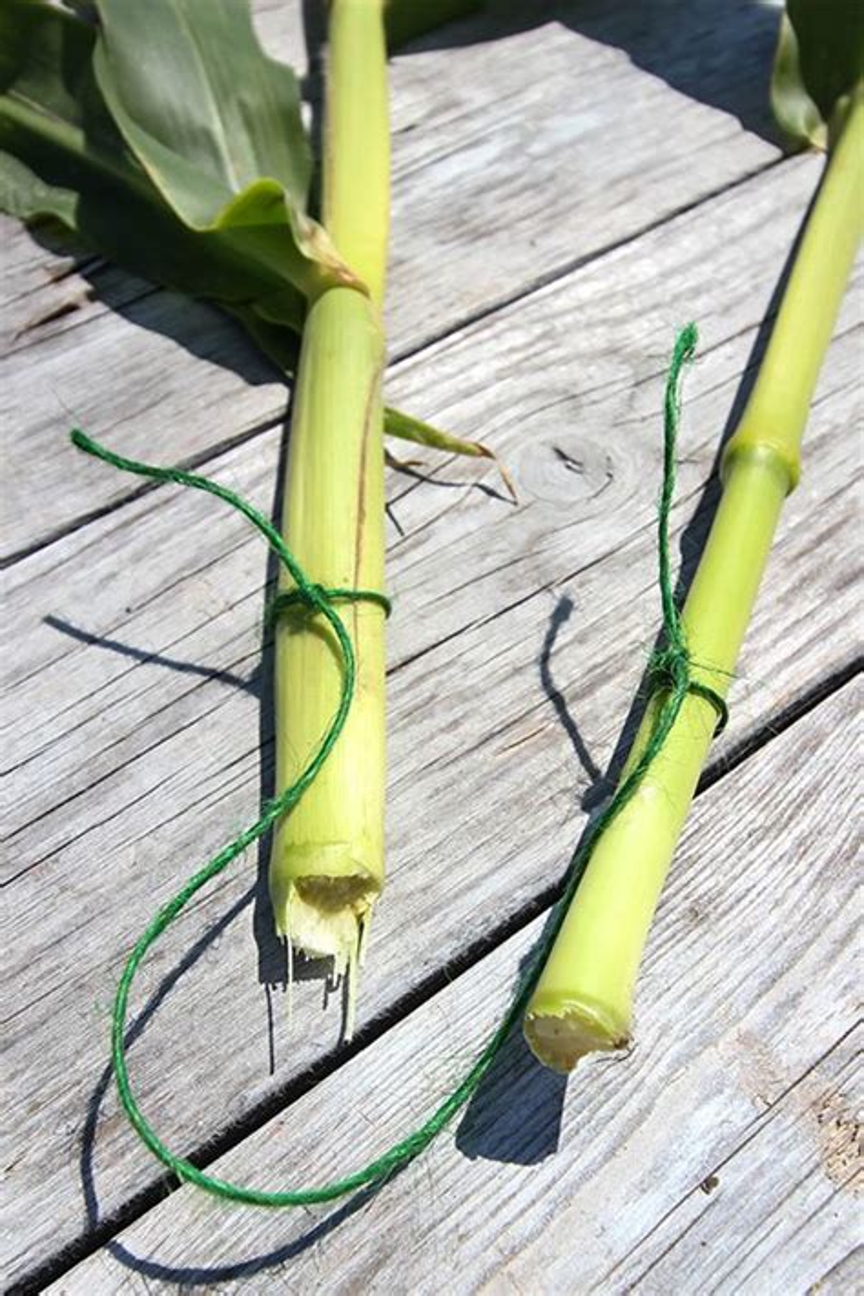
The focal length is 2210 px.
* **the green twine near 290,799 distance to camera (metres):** 0.61
